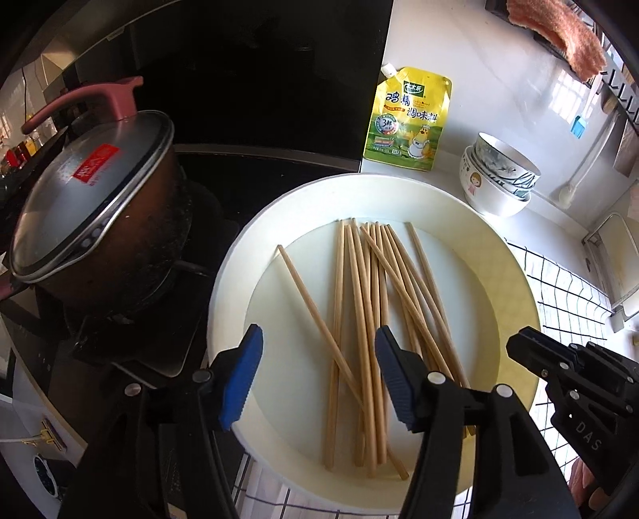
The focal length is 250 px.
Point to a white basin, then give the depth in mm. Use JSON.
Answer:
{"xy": [224, 295], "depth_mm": 162}

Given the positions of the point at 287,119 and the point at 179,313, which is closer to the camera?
the point at 179,313

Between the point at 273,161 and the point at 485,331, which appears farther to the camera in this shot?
the point at 273,161

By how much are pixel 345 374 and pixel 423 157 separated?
362 mm

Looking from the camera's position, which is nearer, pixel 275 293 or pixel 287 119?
pixel 275 293

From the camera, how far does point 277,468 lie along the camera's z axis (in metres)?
0.11

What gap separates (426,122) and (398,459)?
0.44 metres

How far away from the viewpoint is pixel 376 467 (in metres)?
0.14

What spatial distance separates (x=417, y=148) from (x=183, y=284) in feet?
1.28

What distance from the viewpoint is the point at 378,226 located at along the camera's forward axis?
0.856 ft

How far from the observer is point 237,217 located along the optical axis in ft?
0.96

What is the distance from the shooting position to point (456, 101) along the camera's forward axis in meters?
0.28

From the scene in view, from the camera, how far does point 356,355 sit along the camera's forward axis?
0.20 metres

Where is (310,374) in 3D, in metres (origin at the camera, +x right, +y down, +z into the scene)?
(-0.007, 0.086, 0.185)

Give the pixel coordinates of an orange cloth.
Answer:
(559, 31)

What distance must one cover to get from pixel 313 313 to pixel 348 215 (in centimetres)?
11.8

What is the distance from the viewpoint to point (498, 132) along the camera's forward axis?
0.974 ft

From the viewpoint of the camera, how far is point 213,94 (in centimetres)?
28.3

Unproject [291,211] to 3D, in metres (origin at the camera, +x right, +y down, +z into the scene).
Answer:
(-0.025, -0.052, 0.220)

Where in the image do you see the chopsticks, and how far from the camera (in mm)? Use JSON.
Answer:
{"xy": [368, 303], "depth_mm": 216}
